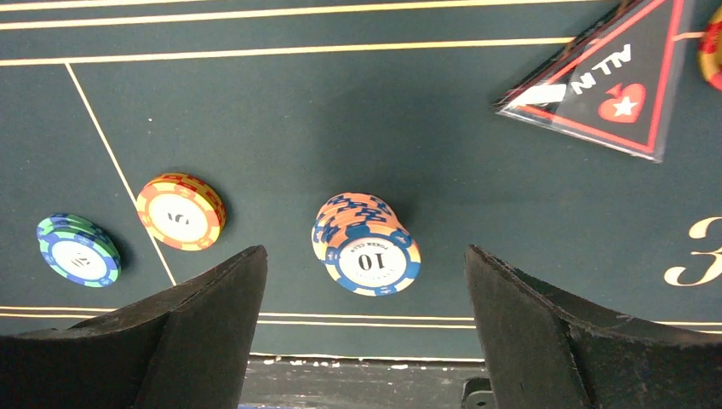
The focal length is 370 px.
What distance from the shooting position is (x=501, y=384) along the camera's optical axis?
0.112 m

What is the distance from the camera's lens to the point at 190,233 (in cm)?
18.0

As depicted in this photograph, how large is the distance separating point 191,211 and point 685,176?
22.0 cm

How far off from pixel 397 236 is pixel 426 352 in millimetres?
124

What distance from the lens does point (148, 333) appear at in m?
0.069

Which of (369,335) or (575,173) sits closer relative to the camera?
(575,173)

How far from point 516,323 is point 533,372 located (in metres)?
0.014

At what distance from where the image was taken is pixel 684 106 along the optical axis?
14.0 centimetres

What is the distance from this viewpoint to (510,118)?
0.147 meters

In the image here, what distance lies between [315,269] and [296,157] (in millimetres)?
68

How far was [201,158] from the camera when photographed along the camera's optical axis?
168 mm

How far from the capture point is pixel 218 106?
153mm

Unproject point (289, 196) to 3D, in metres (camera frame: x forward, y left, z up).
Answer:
(0.176, 0.037, 0.006)

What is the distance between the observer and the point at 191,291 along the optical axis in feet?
0.310

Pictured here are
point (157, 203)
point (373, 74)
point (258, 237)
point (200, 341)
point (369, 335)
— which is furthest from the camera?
point (369, 335)

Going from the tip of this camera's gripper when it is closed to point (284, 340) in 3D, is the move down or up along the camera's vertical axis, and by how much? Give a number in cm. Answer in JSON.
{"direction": "down", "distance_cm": 6.0}

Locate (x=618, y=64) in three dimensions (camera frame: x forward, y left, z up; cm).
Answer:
(12.6, -8.7, 5.0)

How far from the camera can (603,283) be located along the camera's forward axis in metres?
0.194

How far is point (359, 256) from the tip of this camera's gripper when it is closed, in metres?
0.008

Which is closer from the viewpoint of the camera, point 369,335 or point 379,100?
point 379,100

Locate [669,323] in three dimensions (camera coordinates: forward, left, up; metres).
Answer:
(0.207, -0.171, -0.064)

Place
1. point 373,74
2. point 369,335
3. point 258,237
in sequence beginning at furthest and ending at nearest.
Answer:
point 369,335 > point 258,237 > point 373,74

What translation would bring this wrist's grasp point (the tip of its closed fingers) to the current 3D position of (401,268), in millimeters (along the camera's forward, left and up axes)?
(7, -16, 1)

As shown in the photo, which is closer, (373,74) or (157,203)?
(373,74)

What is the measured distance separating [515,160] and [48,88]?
0.200m

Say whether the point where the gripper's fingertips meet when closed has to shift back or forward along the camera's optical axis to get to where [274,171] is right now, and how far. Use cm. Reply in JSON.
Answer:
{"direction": "forward", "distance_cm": 2.1}

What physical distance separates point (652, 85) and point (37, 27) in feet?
0.751
